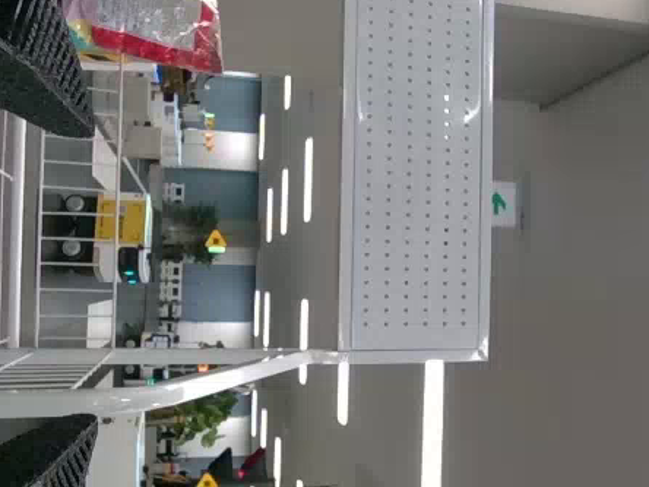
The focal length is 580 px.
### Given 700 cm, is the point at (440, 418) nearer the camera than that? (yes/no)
Yes

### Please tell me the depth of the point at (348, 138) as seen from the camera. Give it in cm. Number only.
67.2

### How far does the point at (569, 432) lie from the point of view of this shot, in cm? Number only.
244.6

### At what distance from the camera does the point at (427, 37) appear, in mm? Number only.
707

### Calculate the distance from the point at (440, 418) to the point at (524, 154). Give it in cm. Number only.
178.7

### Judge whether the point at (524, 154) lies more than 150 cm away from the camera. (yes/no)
Yes

